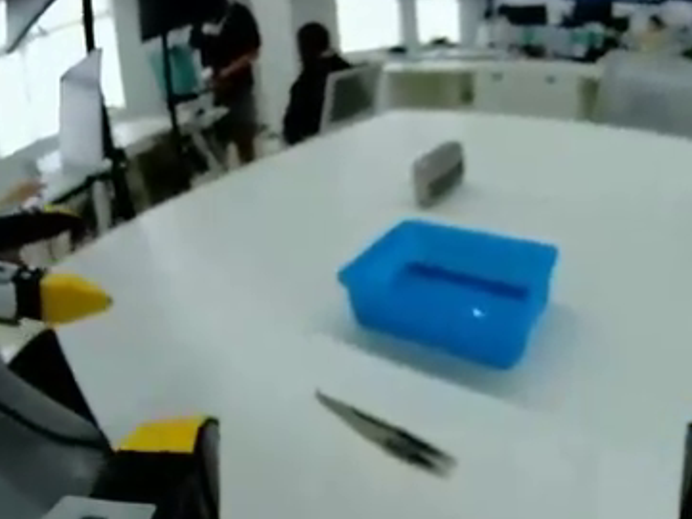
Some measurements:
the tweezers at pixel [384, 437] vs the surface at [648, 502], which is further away the tweezers at pixel [384, 437]
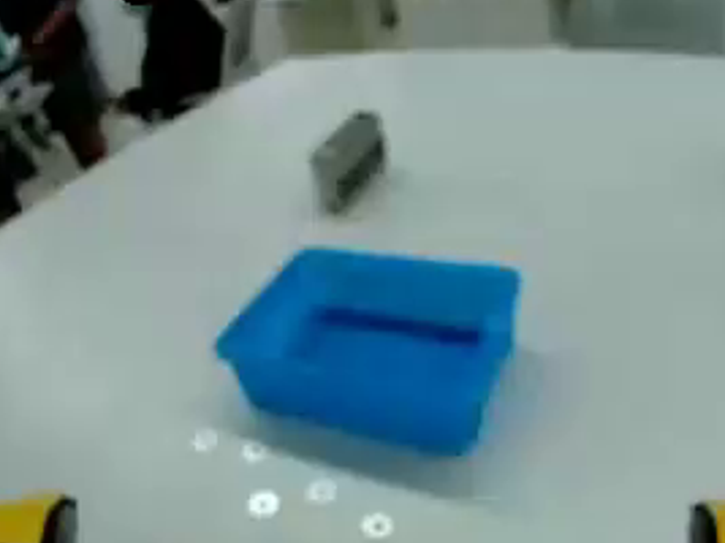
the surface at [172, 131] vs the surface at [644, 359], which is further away the surface at [172, 131]
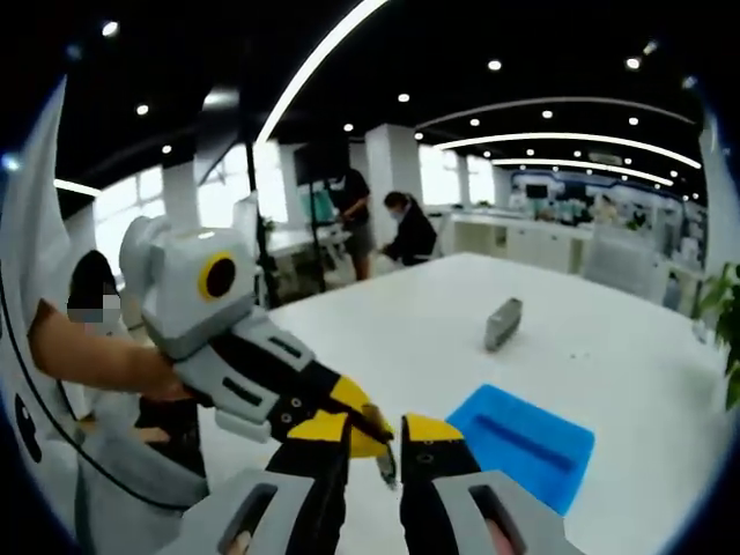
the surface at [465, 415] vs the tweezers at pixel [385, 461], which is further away the surface at [465, 415]
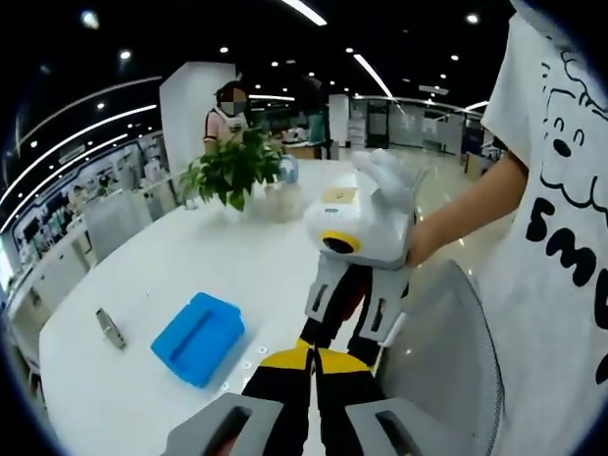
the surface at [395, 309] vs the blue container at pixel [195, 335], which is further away the blue container at pixel [195, 335]
